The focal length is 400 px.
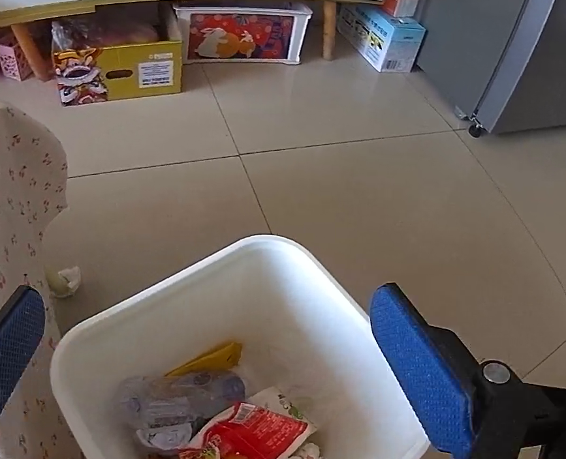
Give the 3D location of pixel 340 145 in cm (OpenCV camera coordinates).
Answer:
(12.6, -17.7, 85.0)

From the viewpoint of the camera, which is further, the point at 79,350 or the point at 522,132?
the point at 522,132

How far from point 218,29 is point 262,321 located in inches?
29.33

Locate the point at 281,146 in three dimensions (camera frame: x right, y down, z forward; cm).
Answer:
(-0.2, -16.8, 81.0)

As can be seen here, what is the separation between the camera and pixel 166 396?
1.347ft

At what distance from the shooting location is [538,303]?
2.319 feet

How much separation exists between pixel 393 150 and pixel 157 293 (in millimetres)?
723

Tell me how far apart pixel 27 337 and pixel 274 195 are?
65.2 centimetres

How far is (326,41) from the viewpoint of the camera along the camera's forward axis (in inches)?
39.85

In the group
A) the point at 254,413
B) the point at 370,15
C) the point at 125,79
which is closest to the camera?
the point at 254,413

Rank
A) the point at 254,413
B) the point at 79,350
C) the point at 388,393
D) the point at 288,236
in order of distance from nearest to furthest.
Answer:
the point at 79,350 < the point at 388,393 < the point at 254,413 < the point at 288,236

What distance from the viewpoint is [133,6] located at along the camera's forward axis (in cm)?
87.5

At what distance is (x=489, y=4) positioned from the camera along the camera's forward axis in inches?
31.08

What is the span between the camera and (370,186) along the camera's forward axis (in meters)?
0.80

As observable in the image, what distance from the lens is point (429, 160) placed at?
888 millimetres

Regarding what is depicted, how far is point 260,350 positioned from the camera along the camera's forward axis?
0.47 m

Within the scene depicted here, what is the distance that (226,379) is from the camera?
474 mm

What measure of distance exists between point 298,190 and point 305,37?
0.56 m

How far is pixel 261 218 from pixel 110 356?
1.422 feet

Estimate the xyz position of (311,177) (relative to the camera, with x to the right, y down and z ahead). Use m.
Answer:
(0.055, -0.099, 0.777)

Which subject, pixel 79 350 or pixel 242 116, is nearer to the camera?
pixel 79 350

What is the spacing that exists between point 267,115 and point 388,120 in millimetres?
310

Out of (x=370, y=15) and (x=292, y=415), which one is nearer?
(x=292, y=415)
